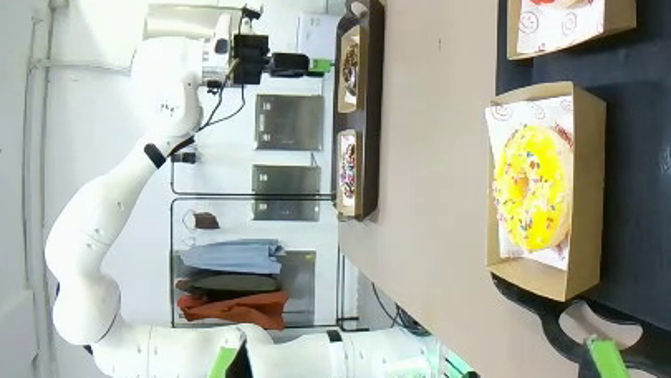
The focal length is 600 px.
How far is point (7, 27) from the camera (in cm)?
302.2
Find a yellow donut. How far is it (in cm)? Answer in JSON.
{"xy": [535, 166], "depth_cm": 41.3}
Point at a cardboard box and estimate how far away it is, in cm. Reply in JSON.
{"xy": [550, 282], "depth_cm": 39.9}
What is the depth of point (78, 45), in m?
3.888
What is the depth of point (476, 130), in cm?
60.4
